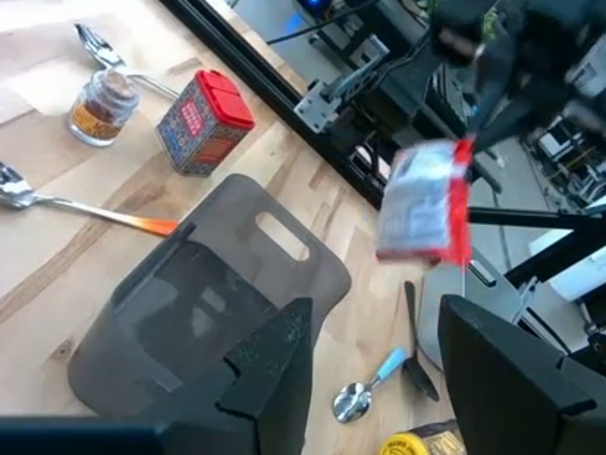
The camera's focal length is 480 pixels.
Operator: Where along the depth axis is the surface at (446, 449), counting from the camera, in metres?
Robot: Approx. 0.418 m
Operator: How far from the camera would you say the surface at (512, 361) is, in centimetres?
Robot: Approx. 7.0 cm
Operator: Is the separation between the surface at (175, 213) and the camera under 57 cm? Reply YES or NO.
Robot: YES
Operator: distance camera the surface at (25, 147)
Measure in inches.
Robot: Approx. 14.7 in
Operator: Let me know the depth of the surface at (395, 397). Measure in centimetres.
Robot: Approx. 49.2 cm
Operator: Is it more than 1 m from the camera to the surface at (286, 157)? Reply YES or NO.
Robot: NO
